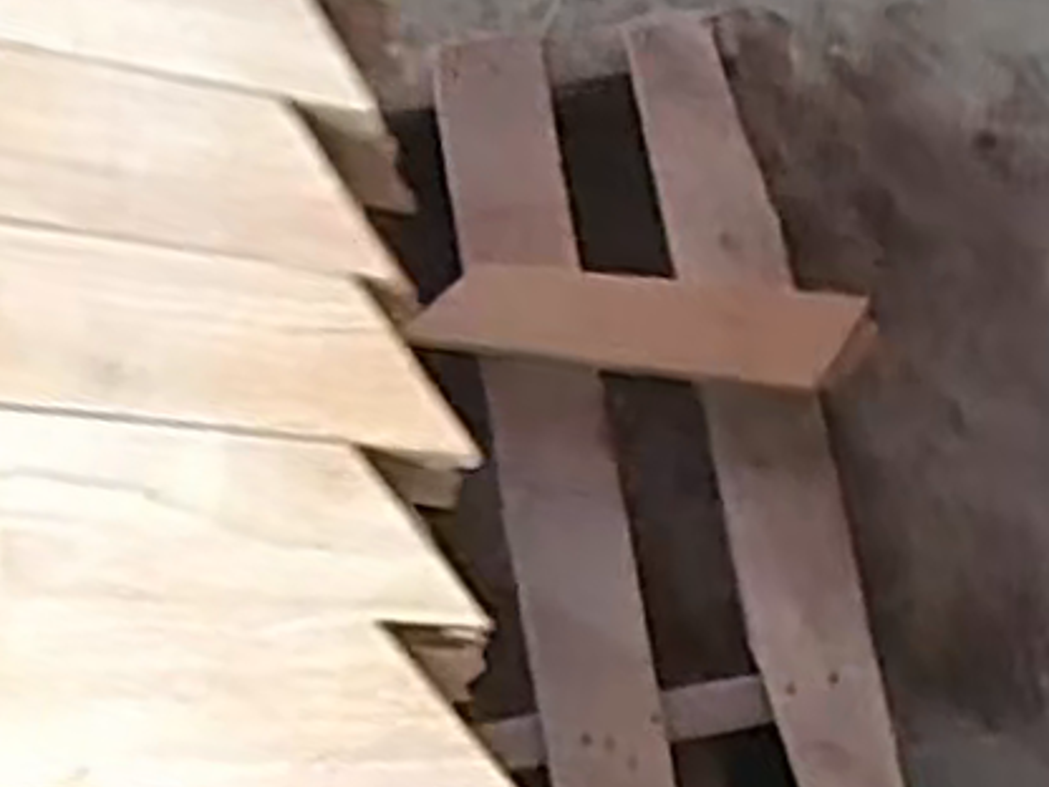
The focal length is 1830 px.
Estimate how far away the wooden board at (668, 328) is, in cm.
120.0
